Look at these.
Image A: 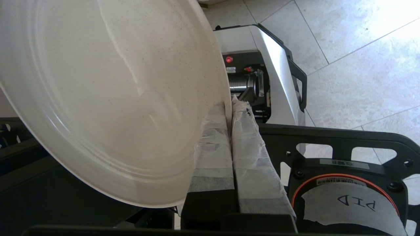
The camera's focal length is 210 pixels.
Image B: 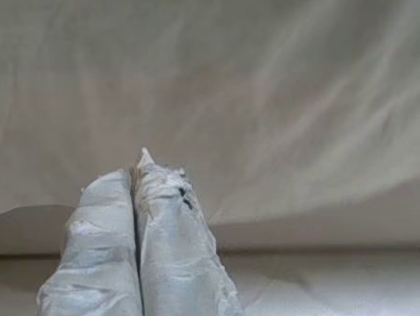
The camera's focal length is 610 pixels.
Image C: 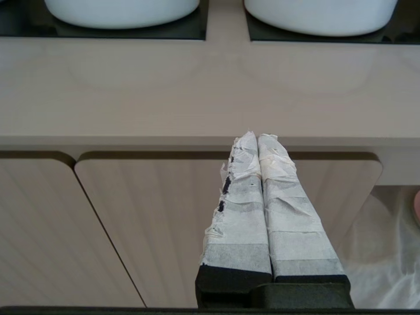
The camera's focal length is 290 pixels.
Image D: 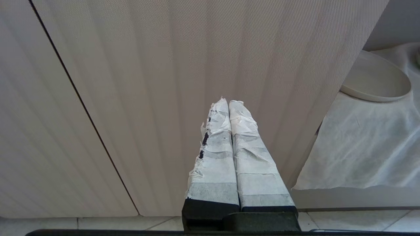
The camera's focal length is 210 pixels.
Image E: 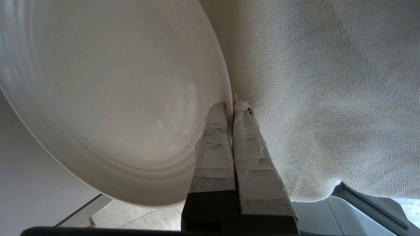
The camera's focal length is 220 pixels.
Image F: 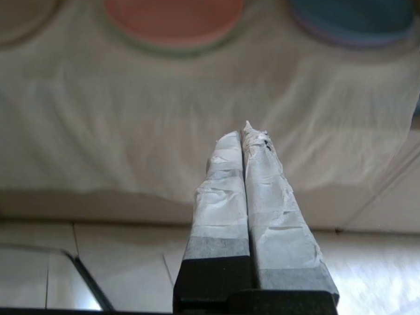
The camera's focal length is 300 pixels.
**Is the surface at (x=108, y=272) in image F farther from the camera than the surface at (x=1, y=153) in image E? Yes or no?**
yes

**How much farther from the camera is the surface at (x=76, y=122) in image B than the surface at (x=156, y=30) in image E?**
23.0 centimeters

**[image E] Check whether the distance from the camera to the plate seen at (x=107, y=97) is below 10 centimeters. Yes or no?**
no

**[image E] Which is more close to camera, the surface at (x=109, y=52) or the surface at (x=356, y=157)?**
the surface at (x=356, y=157)

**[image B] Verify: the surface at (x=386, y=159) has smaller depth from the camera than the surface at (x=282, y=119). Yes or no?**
no

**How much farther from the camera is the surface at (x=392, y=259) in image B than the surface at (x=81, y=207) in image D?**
16.3 centimeters

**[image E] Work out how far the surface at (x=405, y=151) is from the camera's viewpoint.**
approximately 9.2 centimeters

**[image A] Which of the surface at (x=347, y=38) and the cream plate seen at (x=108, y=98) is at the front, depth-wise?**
the cream plate seen at (x=108, y=98)

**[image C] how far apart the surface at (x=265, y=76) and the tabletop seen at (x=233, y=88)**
approximately 6.3 centimeters

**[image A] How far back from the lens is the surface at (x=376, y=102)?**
approximately 98.2 centimeters

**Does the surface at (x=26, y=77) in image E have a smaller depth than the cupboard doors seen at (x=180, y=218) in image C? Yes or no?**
yes

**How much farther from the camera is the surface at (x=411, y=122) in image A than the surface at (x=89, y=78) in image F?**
57.5 centimeters

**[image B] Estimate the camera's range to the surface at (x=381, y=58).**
approximately 36.9 centimeters

